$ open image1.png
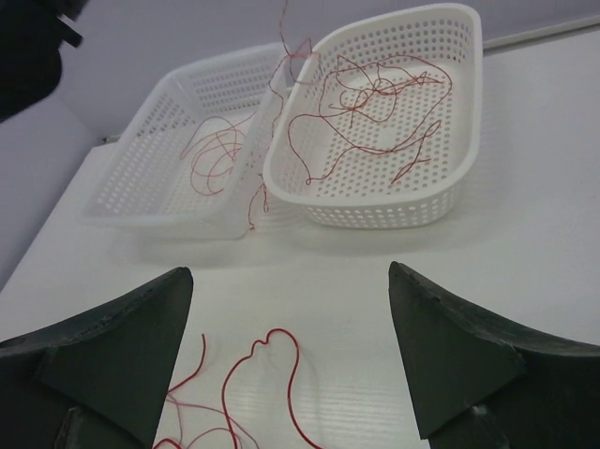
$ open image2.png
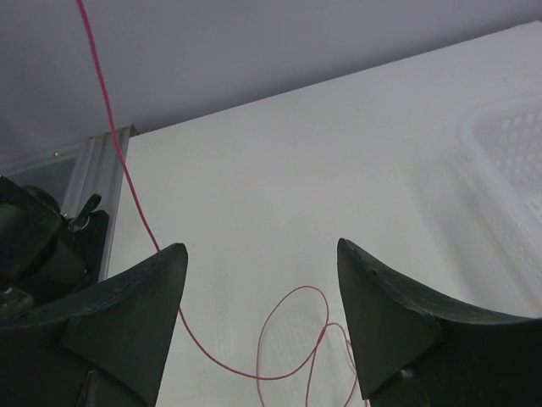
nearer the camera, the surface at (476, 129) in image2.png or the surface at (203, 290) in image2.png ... The surface at (476, 129) in image2.png.
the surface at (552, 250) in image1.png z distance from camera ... 14 in.
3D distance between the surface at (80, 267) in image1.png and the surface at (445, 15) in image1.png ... 27 in.
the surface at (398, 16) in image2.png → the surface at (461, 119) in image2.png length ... 12 in.
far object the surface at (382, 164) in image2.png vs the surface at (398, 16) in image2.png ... The surface at (398, 16) in image2.png.
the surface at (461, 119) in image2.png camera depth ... 11 in.
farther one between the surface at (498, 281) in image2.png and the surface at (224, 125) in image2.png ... The surface at (224, 125) in image2.png.
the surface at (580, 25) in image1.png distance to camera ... 20 in.
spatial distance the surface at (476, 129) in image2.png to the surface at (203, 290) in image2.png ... 12 in.
